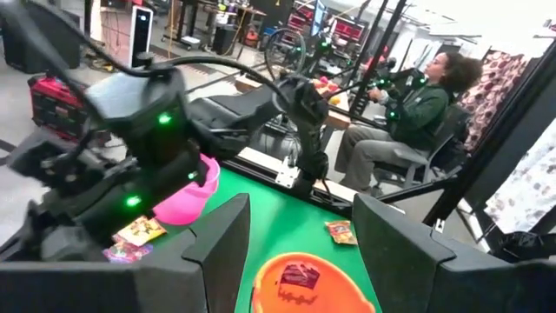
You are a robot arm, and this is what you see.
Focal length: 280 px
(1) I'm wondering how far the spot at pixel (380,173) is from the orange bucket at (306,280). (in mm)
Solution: 1937
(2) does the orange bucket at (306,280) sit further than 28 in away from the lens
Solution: no
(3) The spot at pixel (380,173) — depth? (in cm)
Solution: 223.0
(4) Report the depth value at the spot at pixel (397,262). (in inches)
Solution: 2.9
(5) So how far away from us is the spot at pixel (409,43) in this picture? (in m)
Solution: 4.681
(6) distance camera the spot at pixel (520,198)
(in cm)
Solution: 259.5
